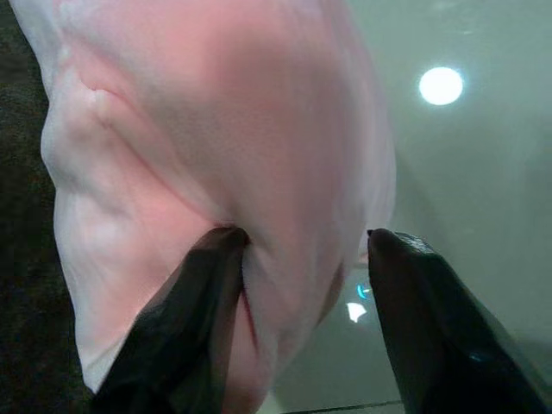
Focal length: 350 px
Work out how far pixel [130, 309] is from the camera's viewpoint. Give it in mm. 106 mm
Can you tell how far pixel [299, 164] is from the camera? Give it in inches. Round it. 3 in
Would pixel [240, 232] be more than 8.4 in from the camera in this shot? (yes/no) no
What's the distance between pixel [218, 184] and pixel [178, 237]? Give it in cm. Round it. 2 cm
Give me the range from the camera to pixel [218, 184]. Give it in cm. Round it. 9 cm
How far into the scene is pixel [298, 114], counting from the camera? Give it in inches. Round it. 3 in
